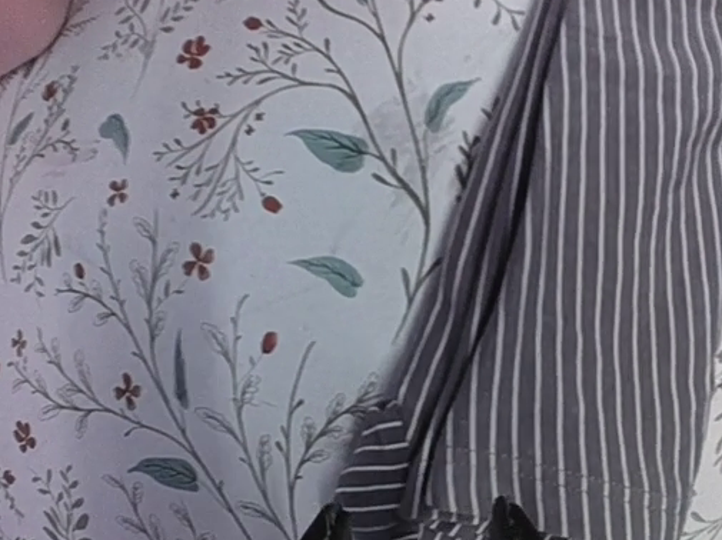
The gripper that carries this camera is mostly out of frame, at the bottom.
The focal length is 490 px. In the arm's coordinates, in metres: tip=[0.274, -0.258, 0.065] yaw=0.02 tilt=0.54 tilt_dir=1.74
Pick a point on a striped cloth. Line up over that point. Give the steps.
Striped cloth: pixel (555, 377)
Spot straight below the gripper: (434, 466)
Gap right in the image ≈ 0.037 m
Gap up in the image ≈ 0.025 m
Image right, in the arm's axes = (cos(yaw), sin(yaw)) = (cos(0.02), sin(0.02)) = (1.000, 0.020)
Image up, in the arm's axes = (-sin(yaw), cos(yaw)) = (-0.020, 1.000)
Move = gap right · image right + gap up · image up = 0.037 · (1.000, 0.020) + 0.025 · (-0.020, 1.000) = (0.036, 0.026) m
Target = tip + move = (0.274, -0.258) + (0.036, 0.026) = (0.310, -0.232) m
Distance to move = √(0.036² + 0.026²) = 0.044 m
Lined up already (within 0.02 m)? 0.044 ≥ 0.02, so no
